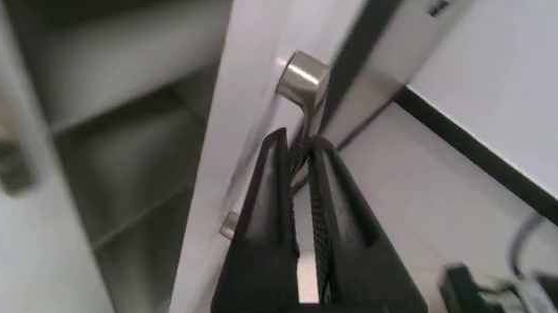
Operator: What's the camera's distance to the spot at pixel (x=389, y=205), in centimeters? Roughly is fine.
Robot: 89 cm
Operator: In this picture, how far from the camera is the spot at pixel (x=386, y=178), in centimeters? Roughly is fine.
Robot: 92 cm
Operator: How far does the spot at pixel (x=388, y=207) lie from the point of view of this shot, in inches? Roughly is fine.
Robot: 35 in
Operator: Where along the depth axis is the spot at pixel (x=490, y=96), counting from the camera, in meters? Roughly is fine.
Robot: 0.86 m
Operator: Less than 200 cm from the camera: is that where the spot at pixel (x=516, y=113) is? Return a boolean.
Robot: True
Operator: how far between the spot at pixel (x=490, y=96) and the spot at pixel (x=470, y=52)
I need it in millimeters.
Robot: 123 mm
